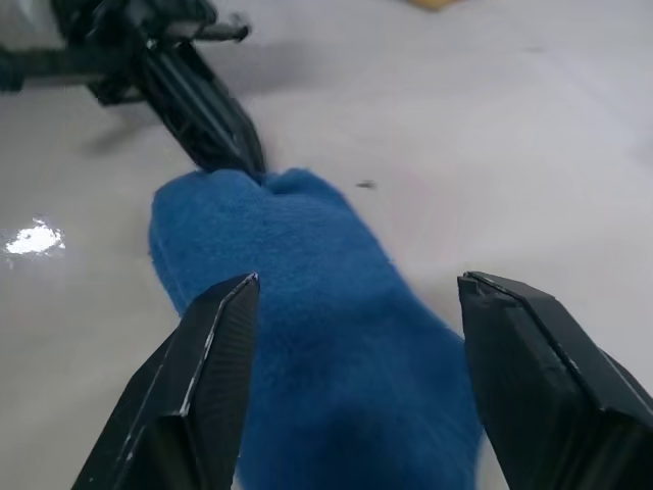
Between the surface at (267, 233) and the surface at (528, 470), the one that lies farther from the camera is the surface at (267, 233).
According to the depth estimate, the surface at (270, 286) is 13 centimeters from the camera.
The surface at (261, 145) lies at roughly 20 centimeters from the camera.
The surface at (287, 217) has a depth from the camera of 15 centimeters.
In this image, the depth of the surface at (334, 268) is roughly 14 centimeters.
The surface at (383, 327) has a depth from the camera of 13 centimeters.
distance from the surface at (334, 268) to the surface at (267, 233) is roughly 3 centimeters
